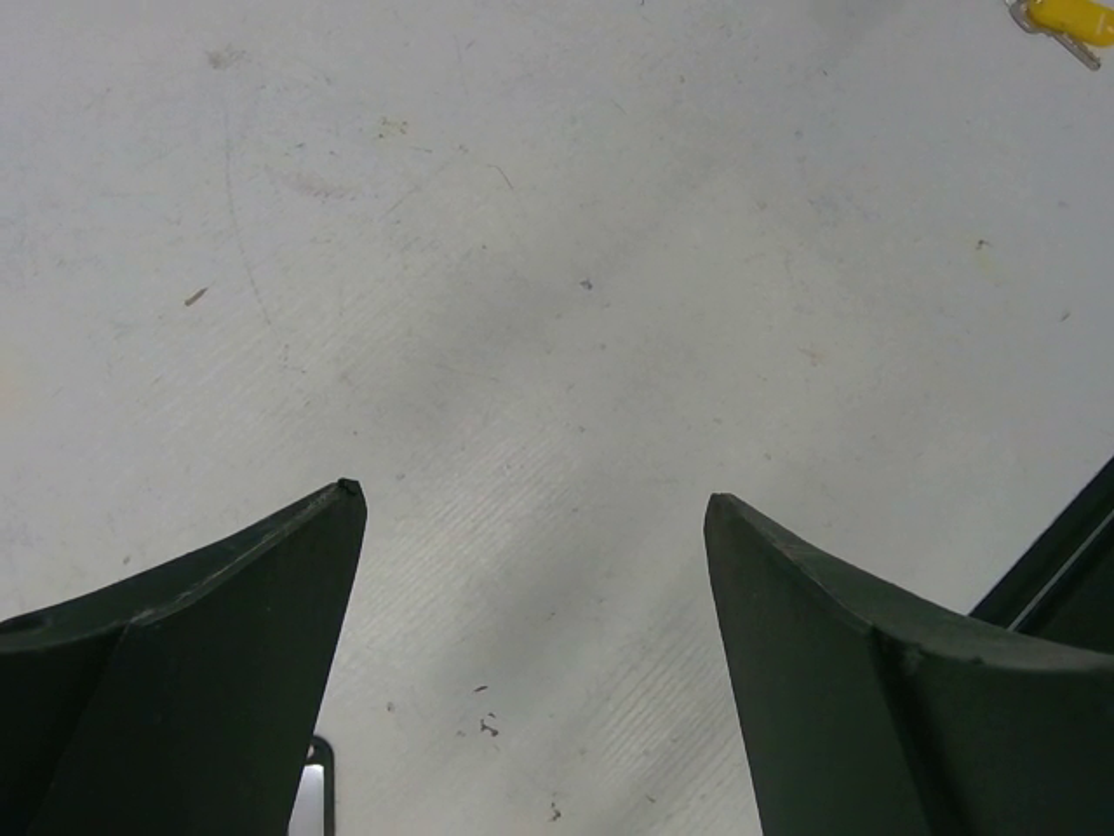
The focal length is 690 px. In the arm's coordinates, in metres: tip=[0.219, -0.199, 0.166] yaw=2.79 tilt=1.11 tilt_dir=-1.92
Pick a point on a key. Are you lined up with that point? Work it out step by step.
Key: pixel (1076, 47)
Going straight down, the gripper lands at: (544, 544)
Offset right in the image ≈ 0.265 m
Offset up in the image ≈ 0.250 m
Image right, in the arm's axes = (cos(yaw), sin(yaw)) = (cos(2.79), sin(2.79)) = (-0.939, 0.344)
Image up, in the arm's axes = (-sin(yaw), cos(yaw)) = (-0.344, -0.939)
Move = offset right * image right + offset up * image up = 0.265 * (-0.939, 0.344) + 0.250 * (-0.344, -0.939) = (-0.335, -0.144) m
Goal = tip + move = (0.219, -0.199) + (-0.335, -0.144) = (-0.116, -0.343) m
Length of the move = sqrt((-0.335)^2 + (-0.144)^2) = 0.365 m
Lined up (within 0.02 m)? 0.365 >= 0.02, so no
